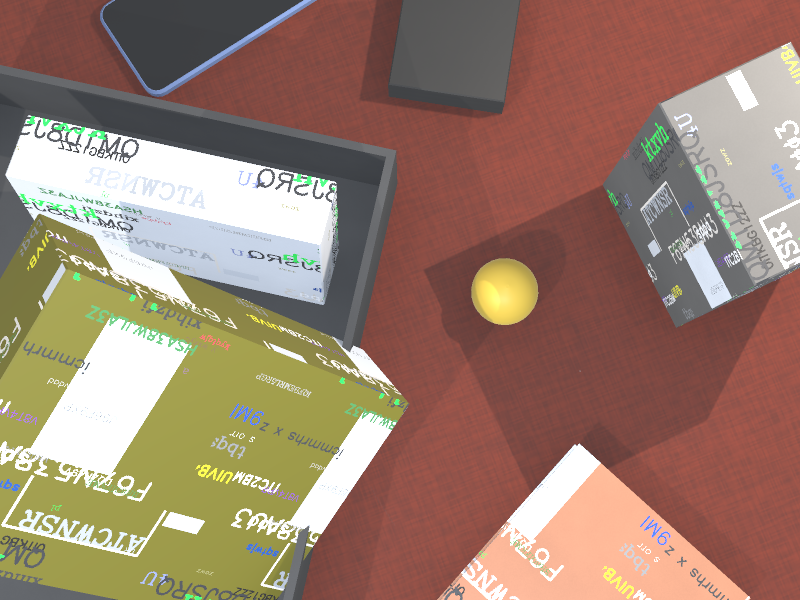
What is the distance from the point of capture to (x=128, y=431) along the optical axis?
53.5 centimetres

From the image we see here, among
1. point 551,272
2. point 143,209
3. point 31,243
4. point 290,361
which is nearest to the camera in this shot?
point 31,243

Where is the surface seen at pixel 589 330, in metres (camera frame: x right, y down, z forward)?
(0.116, 0.019, 0.706)

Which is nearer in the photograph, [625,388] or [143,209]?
[143,209]

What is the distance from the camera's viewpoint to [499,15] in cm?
71.0

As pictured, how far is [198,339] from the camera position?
528 millimetres

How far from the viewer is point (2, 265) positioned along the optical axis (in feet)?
2.33

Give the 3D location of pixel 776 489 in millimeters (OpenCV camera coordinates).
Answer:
(225, 113, 691)

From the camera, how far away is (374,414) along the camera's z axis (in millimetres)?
600

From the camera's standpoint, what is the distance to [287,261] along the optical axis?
64.3 cm

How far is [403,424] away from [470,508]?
6.4cm

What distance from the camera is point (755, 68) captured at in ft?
1.84

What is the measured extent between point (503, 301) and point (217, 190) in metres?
0.18

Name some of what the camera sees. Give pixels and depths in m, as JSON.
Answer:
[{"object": "box", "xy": [717, 186], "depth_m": 0.553}]

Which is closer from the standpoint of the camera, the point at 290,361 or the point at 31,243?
the point at 31,243

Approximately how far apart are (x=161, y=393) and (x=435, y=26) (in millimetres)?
305

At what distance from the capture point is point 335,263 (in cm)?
71.0

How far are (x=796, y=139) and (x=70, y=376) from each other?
356mm
